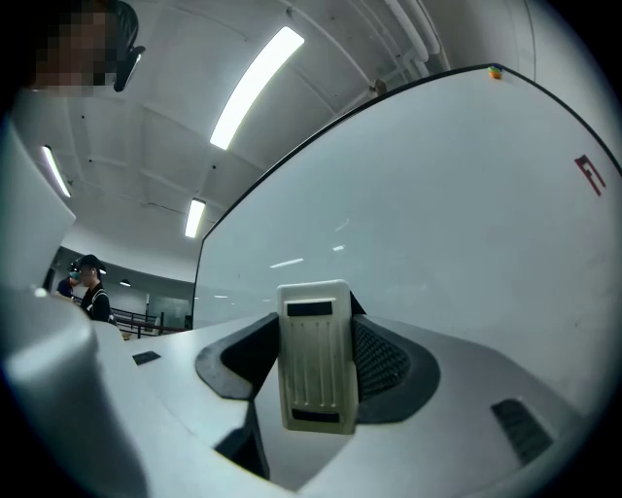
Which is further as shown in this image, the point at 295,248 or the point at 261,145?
the point at 261,145

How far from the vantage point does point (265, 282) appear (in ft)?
0.790

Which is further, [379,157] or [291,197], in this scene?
[291,197]

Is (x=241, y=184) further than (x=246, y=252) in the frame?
Yes

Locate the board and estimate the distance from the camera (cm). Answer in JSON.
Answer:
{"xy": [437, 215], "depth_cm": 12.0}

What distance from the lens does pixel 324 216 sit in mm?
209

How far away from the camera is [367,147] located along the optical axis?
200 millimetres

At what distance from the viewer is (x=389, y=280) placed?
132 millimetres

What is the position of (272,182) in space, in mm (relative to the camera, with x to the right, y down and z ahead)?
(-102, -161, 350)

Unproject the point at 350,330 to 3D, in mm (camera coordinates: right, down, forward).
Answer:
(25, 55, 87)

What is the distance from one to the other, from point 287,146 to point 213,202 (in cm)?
212.6

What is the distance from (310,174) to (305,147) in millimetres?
115

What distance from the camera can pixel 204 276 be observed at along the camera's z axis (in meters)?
0.469

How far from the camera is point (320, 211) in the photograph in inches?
8.51

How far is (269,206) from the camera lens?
0.315 m

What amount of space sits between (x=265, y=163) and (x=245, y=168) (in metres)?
0.417

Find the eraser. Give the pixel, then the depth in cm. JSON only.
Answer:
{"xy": [313, 355], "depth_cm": 8.0}

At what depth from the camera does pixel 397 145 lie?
0.168m

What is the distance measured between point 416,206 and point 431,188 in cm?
3.0
